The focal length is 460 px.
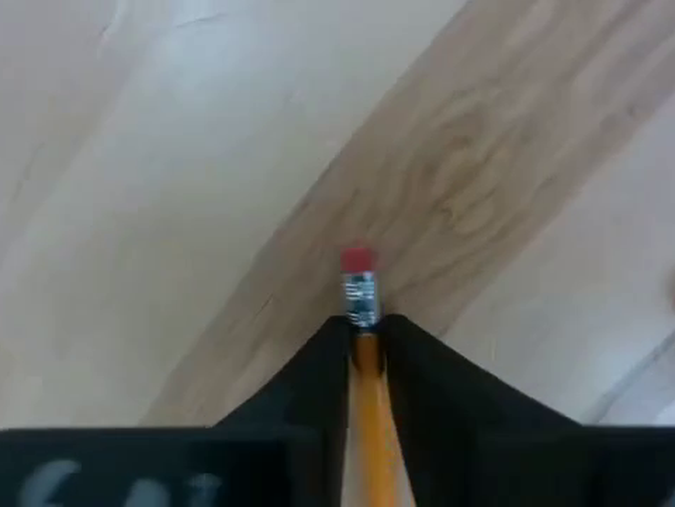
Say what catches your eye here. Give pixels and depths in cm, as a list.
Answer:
- metal ferrule (359,299): 10.0 cm
- orange pencil (363,369): 10.3 cm

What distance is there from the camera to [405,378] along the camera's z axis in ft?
0.29

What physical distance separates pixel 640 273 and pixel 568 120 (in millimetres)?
39

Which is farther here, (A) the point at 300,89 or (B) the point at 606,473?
(A) the point at 300,89

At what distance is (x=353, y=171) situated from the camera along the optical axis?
0.310 feet

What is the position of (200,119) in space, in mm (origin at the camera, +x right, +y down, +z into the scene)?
(-28, -27, 91)

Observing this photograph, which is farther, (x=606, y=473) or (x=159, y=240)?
(x=159, y=240)

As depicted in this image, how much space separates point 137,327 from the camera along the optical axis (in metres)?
0.10

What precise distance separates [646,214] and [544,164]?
0.084 feet

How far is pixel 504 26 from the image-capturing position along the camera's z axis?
88mm

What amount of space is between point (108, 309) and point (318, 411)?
6.3cm

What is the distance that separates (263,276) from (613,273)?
7.8 centimetres

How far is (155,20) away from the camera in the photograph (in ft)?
0.28

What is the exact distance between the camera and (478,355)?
0.11 metres

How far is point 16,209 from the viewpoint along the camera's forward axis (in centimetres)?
9.4

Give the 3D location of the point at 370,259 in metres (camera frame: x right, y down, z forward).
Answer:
(0.007, 0.001, 0.099)

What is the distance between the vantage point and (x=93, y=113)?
89mm

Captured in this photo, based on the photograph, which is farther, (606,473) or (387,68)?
(387,68)
